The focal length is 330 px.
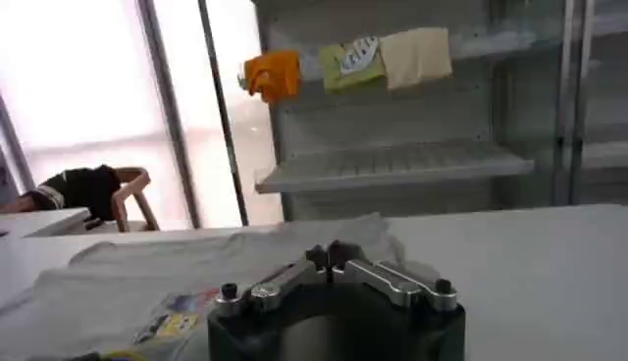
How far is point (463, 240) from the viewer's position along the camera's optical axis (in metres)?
0.448

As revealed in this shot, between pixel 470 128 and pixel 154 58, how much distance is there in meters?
1.635

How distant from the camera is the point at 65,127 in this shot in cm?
201.5

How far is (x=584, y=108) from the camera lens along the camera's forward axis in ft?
2.666

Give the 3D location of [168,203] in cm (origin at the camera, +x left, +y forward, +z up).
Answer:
(93.5, 202.3, -10.5)

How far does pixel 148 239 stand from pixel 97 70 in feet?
5.720

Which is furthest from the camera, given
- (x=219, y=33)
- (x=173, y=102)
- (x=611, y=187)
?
(x=173, y=102)

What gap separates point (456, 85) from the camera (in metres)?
1.286

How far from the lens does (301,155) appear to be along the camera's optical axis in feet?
4.874

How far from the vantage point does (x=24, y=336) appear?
372 mm

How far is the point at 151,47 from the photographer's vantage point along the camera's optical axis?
1736 millimetres

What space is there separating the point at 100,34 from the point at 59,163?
35.22 inches

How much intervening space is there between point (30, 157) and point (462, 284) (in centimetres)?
273.1

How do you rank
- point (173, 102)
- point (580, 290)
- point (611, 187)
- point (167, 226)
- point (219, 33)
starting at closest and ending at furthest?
1. point (580, 290)
2. point (611, 187)
3. point (219, 33)
4. point (173, 102)
5. point (167, 226)

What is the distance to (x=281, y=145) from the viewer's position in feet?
4.890

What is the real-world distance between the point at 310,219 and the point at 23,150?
203.8 centimetres

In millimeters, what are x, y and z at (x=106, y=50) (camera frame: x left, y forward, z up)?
(1194, 1815, 767)

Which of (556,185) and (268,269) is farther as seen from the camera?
(556,185)

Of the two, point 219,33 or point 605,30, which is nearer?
point 605,30

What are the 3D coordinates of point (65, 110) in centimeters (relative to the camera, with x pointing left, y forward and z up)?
(155.7, 198.1, 47.0)

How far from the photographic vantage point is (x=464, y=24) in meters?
1.244

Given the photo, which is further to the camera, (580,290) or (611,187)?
(611,187)

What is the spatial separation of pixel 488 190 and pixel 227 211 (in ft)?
4.525
